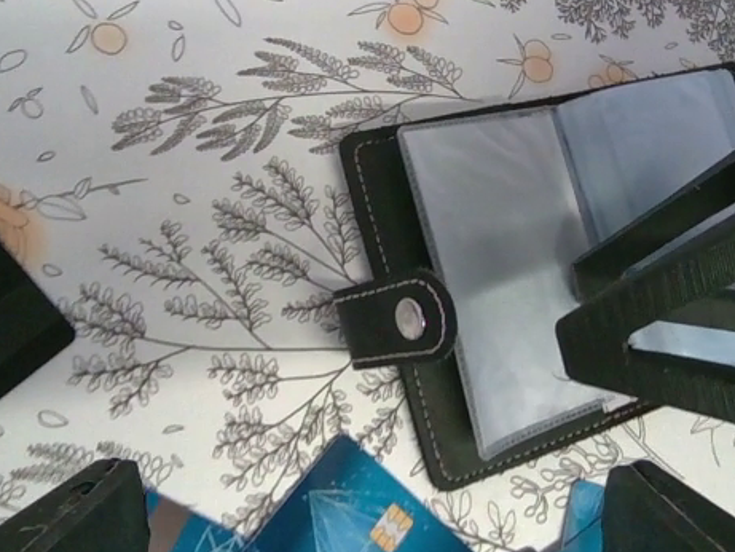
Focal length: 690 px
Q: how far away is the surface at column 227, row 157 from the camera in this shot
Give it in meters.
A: 0.192m, roughly.
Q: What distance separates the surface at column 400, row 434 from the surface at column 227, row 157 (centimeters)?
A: The distance is about 9.2cm.
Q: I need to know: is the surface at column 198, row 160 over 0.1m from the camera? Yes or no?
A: yes
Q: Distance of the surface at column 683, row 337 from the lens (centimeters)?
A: Estimated at 21.2cm.
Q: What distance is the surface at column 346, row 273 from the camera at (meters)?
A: Around 0.197m.
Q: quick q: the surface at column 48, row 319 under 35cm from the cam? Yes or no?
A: yes
